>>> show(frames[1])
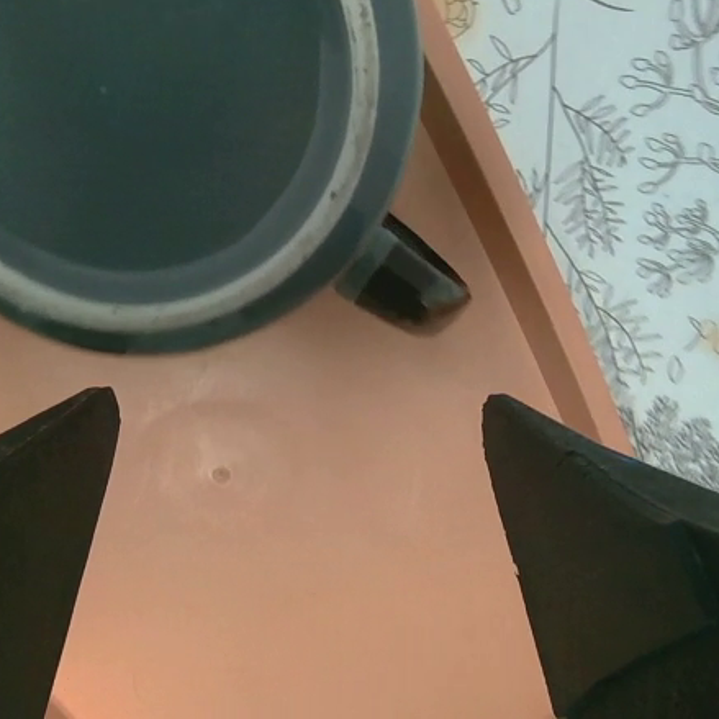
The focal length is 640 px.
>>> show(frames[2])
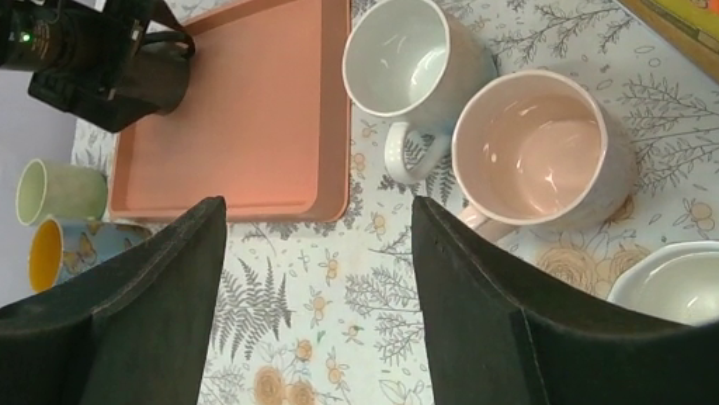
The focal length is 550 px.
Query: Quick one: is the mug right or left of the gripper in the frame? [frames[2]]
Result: Right.
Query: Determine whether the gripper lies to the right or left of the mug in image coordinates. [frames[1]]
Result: Right.
